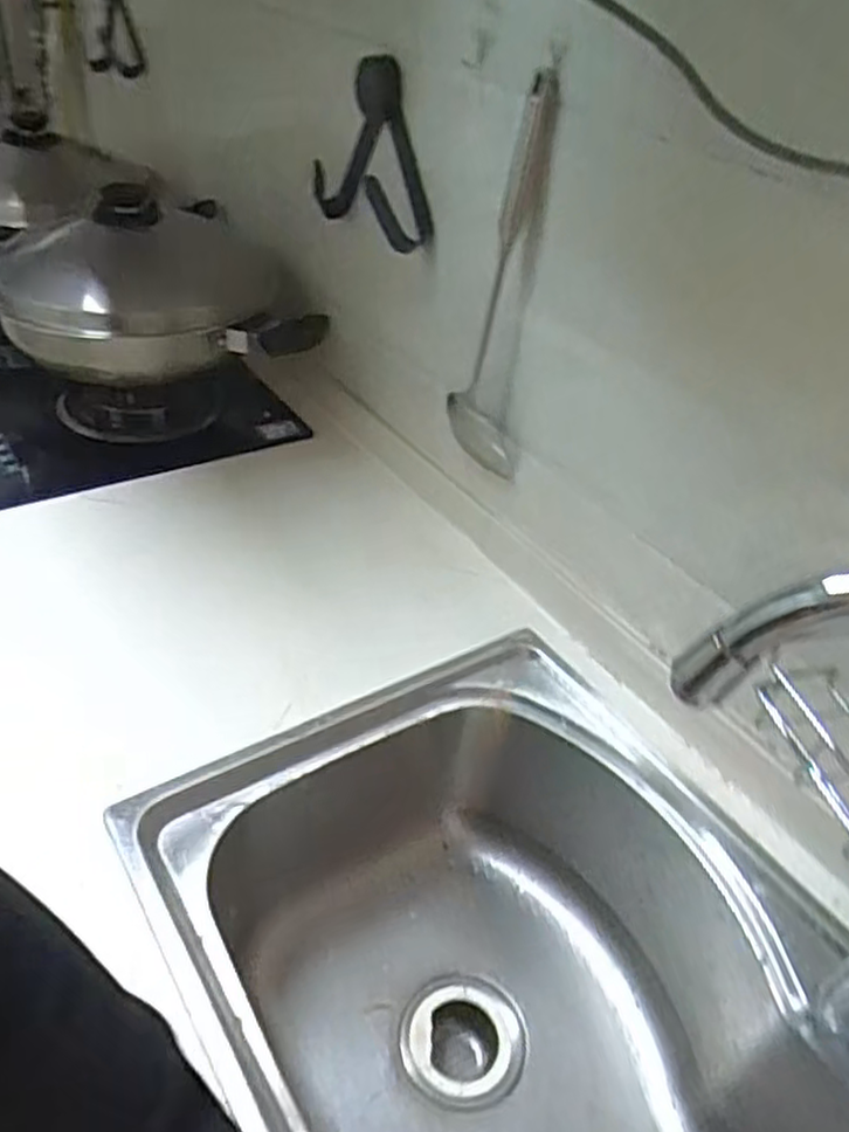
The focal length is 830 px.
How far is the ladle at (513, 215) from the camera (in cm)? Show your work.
Opposite edges: (541, 67), (495, 475)
Actual size ≈ 39.0 cm
Apparent size = sqrt((541 - 495)^2 + (475 - 67)^2) = 411 px
Depth = focal length * actual size / apparent size = 830 * 39.0 / 411 = 78.8 cm
